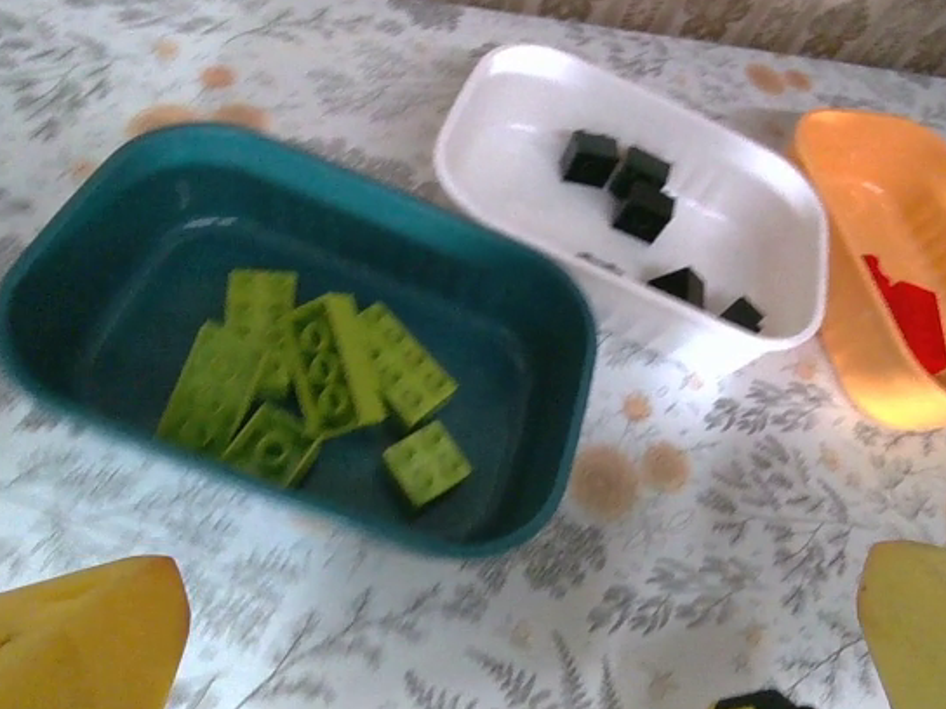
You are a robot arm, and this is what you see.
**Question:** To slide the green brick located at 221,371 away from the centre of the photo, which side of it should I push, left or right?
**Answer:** Right

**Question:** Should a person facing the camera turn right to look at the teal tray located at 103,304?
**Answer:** Yes

